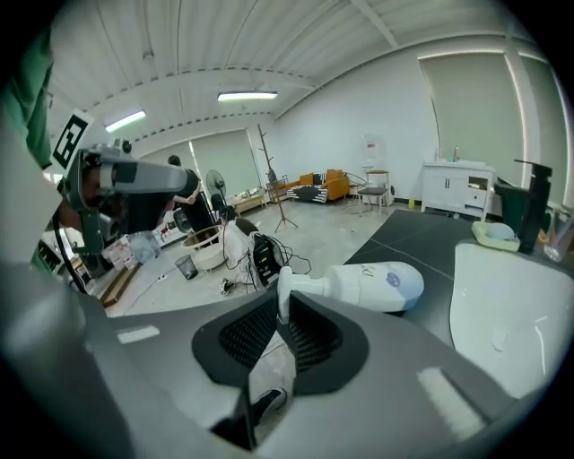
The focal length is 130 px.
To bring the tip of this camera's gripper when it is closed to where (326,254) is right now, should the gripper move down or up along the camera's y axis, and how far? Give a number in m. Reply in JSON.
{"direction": "down", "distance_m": 0.268}

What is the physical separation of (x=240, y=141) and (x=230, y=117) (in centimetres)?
73.9

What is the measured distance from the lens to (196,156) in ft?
10.21

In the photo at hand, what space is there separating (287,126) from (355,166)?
234.7 cm

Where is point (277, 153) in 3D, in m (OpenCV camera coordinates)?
(-0.196, -2.206, 3.983)

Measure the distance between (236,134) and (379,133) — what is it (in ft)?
11.79

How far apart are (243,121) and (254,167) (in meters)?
1.40

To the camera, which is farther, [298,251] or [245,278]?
[298,251]

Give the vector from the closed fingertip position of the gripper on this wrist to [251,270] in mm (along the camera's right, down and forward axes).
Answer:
(-248, 310, 923)

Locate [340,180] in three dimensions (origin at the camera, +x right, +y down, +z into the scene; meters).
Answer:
(1.165, -0.902, 2.627)

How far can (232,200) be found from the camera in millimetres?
3810

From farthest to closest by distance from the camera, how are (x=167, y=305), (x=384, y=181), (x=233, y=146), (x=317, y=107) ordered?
(x=233, y=146) → (x=317, y=107) → (x=384, y=181) → (x=167, y=305)

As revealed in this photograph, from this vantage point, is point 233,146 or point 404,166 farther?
point 233,146

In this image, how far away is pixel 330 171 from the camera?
2.99 metres

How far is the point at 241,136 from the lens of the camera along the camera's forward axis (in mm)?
3515

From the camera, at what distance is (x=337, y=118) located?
2.31 meters

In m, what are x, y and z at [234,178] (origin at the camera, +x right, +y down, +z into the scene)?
(-1.444, -1.333, 3.764)

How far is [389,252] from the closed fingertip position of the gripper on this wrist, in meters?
0.25

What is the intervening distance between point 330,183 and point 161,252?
4.15 m

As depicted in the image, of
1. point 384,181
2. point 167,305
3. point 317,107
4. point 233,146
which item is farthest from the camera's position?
point 233,146

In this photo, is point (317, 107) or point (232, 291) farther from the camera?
point (317, 107)

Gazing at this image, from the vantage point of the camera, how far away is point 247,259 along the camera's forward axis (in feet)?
3.35

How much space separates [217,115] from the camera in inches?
107.37

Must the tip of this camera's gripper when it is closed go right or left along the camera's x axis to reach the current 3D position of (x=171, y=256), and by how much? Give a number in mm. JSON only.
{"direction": "left", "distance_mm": 2253}

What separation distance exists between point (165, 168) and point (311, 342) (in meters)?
0.18

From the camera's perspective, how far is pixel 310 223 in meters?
2.21

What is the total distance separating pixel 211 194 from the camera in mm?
3301
